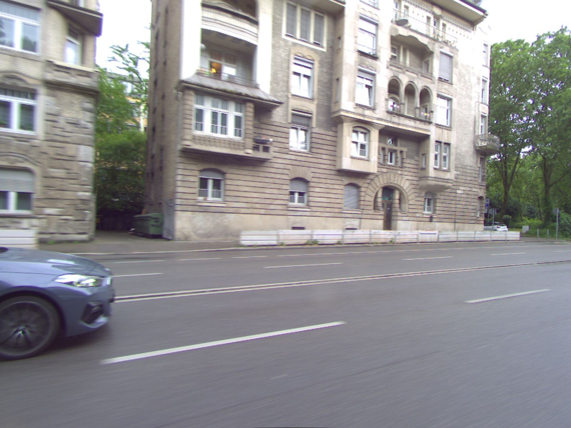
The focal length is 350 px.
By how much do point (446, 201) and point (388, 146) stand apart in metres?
7.62

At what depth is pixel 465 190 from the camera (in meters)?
30.4

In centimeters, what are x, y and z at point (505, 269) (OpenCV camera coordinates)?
(664, 160, 1042)

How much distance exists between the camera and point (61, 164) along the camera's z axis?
16.0 metres

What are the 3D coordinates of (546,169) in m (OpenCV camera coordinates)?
(32.02, -5.22, 42.39)

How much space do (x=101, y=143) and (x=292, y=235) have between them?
20895 millimetres

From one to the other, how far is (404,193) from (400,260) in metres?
15.8

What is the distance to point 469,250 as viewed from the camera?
54.7ft

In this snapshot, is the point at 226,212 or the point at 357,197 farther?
the point at 357,197

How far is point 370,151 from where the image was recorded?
24003 mm

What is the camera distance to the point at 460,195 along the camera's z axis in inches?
1180

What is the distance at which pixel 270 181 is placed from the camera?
21064 mm

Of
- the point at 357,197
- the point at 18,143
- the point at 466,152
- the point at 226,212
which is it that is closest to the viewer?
the point at 18,143

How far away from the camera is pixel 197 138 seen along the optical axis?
59.2 feet

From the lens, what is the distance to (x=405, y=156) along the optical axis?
26.6m

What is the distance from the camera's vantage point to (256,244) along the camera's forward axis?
17.4 m

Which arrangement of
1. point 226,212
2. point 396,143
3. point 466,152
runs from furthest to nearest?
1. point 466,152
2. point 396,143
3. point 226,212

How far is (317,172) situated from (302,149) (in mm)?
1764

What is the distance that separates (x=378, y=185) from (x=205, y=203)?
12.9 metres

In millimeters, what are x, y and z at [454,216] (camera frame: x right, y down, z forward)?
(14390, 231, 29589)

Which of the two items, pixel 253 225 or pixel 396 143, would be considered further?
pixel 396 143

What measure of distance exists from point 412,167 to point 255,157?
1332 cm

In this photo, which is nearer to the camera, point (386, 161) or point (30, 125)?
point (30, 125)
